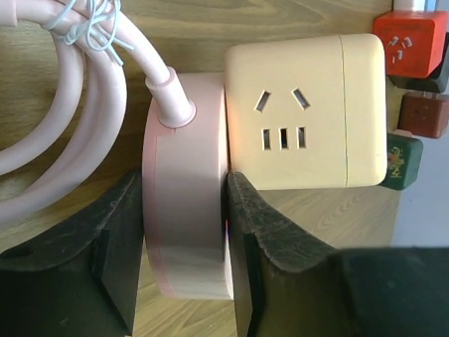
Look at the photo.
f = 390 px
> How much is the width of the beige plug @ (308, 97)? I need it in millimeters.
Best guess: 58 millimeters.
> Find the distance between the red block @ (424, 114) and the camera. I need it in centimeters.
Estimated at 55.3 centimeters.
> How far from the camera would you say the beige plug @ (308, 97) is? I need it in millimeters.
Somewhere near 143 millimeters.
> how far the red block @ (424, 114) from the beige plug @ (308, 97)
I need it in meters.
They're about 0.497 meters apart.
